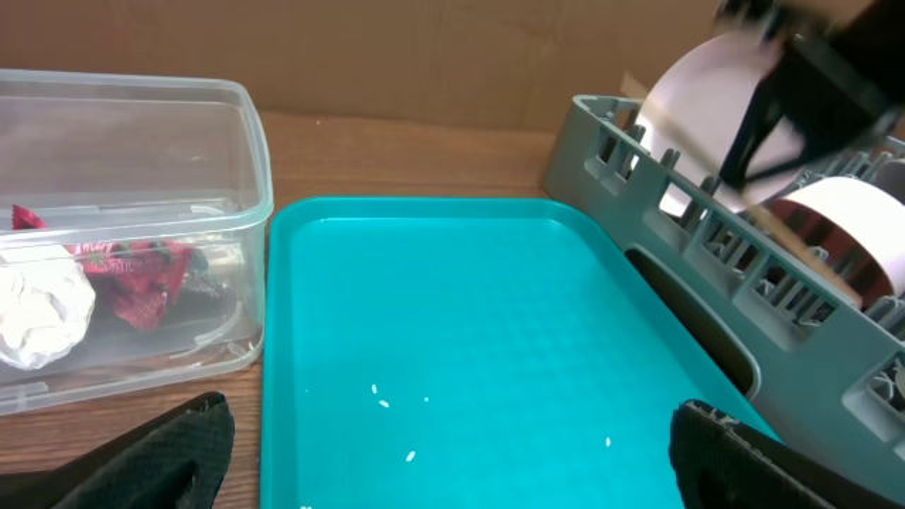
how far in front of the tool tip is the grey dish rack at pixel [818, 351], along the approach
Round it.
15 cm.
How far should the hand move laterally to line up with the grey dish rack? Round it.
Right 22 cm.
